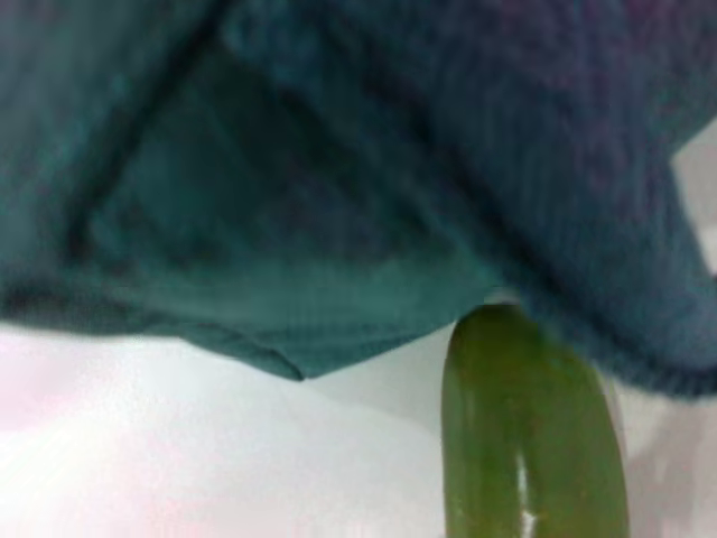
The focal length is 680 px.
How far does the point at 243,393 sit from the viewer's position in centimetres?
21.8

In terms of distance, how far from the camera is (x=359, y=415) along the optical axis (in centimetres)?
21.3

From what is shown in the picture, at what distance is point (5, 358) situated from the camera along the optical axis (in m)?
0.229

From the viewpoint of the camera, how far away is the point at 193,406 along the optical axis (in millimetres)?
222

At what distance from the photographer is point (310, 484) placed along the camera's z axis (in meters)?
0.218

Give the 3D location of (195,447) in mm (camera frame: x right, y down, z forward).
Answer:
(-56, 58, 222)

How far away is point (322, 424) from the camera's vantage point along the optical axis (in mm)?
215

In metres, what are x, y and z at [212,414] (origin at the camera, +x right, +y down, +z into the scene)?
(-0.050, 0.047, 0.221)

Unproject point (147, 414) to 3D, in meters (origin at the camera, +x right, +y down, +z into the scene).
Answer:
(-0.072, 0.047, 0.224)

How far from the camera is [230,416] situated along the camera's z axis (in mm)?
220

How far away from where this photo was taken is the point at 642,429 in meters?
0.195

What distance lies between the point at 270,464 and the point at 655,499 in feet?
0.380

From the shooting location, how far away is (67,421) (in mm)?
227
